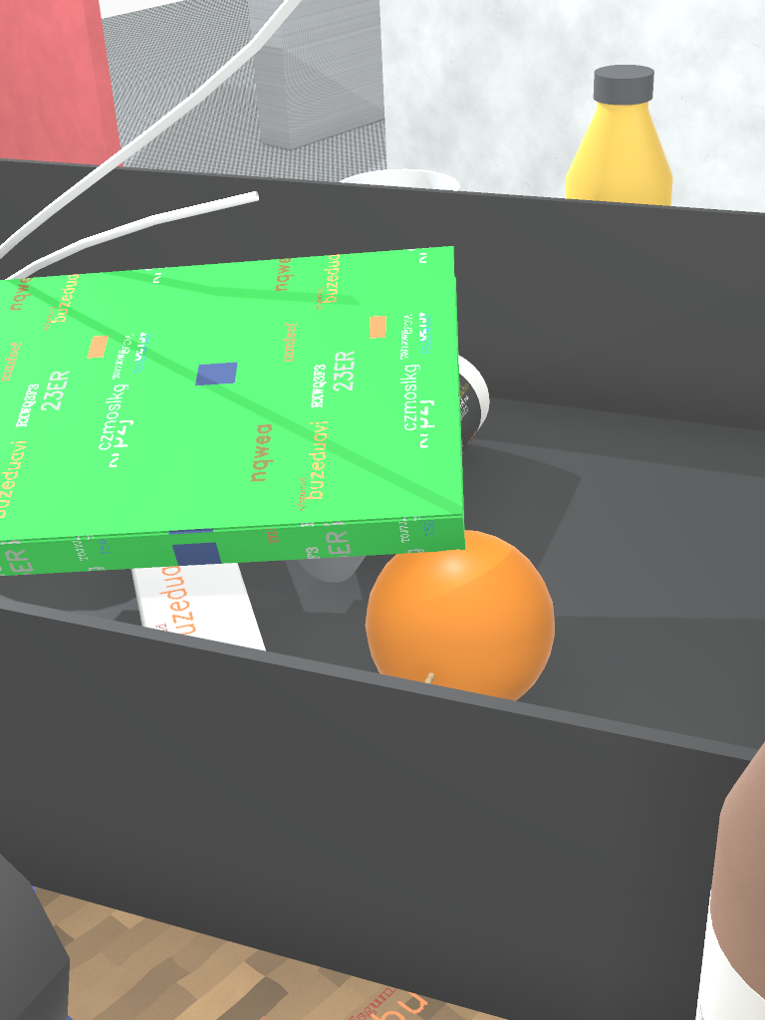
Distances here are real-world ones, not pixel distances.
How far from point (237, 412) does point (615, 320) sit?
0.259m

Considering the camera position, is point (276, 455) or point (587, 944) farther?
point (276, 455)

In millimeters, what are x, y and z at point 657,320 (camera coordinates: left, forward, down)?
(-144, 692, -99)

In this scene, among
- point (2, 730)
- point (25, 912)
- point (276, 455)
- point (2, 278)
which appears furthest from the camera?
point (2, 278)

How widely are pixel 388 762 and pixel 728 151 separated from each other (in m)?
0.826

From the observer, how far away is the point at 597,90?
0.669 metres

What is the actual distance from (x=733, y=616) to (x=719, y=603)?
1.0 centimetres

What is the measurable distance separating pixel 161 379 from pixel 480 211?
0.761 feet

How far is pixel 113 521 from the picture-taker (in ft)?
1.605

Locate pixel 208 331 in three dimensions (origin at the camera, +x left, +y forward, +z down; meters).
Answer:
(0.074, 0.566, -0.076)

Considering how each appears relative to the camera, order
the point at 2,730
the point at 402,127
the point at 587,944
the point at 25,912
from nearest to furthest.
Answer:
the point at 25,912 → the point at 587,944 → the point at 2,730 → the point at 402,127

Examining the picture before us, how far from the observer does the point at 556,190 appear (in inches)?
46.81

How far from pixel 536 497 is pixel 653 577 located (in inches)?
3.39

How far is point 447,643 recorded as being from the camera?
1.553 feet

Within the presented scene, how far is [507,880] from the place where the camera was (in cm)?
36.9

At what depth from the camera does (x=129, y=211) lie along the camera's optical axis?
0.775 meters

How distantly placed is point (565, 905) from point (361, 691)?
0.276 ft

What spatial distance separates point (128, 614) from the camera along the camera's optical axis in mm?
585

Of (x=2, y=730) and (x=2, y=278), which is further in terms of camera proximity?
(x=2, y=278)

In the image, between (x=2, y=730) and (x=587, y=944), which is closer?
(x=587, y=944)

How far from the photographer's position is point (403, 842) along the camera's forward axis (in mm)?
376

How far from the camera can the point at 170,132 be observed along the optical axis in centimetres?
407.5

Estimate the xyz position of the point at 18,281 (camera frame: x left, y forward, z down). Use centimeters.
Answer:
(16.7, 60.7, -10.5)
